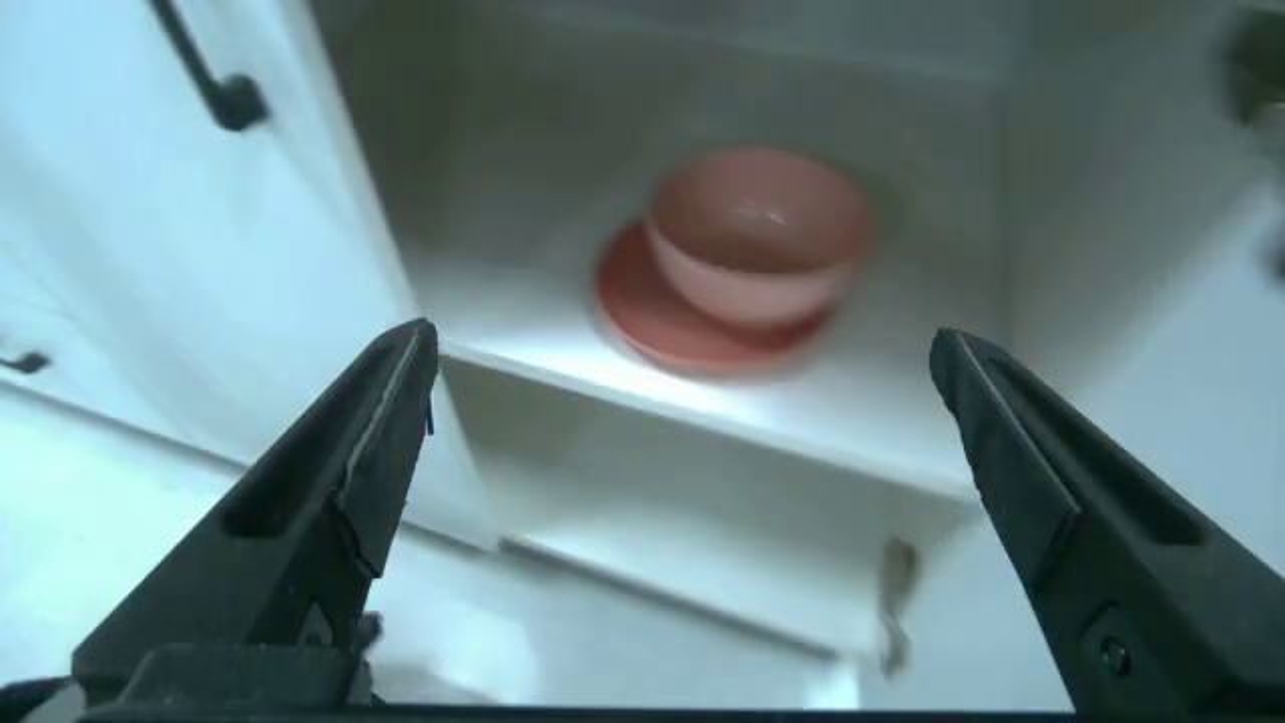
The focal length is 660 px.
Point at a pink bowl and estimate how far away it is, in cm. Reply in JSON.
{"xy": [755, 217], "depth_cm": 49.0}
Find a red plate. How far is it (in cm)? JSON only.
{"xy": [679, 338], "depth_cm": 44.2}
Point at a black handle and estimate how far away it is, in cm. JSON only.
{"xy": [233, 101], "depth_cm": 31.4}
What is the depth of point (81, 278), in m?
0.51
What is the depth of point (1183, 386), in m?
0.23
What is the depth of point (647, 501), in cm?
70.1
